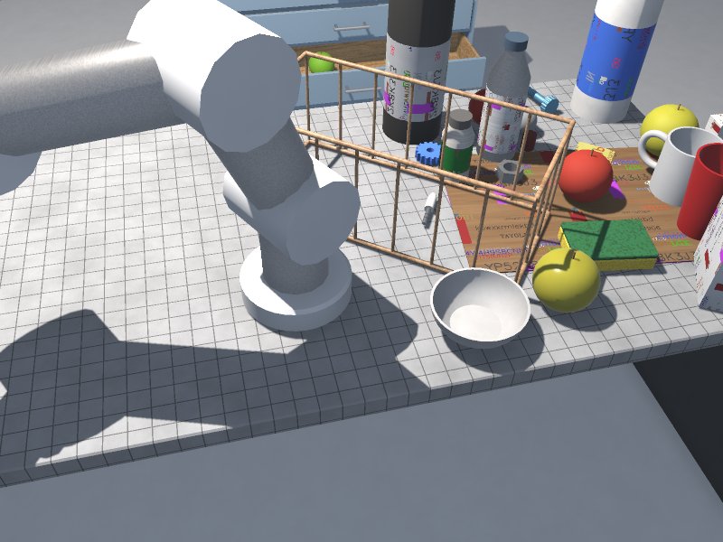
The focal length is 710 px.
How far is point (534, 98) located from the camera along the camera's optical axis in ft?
3.682

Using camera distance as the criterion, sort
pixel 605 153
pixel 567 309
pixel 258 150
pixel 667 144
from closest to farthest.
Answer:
pixel 258 150 < pixel 567 309 < pixel 667 144 < pixel 605 153

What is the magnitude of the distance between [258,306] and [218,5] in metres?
0.326

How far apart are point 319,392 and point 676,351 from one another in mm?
411

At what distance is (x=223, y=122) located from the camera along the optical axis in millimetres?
541

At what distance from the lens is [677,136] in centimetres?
95.5

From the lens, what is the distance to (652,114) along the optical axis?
3.302ft

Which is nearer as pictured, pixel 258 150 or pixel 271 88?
pixel 271 88

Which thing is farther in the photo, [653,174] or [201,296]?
[653,174]

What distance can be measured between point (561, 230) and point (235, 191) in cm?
41.7

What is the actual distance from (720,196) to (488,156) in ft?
1.012

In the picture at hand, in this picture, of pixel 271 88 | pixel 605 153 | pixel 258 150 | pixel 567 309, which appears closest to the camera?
pixel 271 88

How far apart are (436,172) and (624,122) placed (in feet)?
1.612

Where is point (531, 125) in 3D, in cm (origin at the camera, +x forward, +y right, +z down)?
(104.5, 25.2, -21.6)

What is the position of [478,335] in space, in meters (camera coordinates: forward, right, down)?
(0.782, 0.130, 0.072)

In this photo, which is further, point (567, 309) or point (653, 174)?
point (653, 174)

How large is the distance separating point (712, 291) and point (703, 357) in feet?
2.790

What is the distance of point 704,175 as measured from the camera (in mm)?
843

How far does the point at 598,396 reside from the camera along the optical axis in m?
1.766

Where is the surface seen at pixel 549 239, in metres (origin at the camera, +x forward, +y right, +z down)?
(0.900, 0.239, -0.040)

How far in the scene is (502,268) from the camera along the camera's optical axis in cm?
86.1

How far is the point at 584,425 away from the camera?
67.12 inches

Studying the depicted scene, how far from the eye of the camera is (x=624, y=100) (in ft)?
3.529
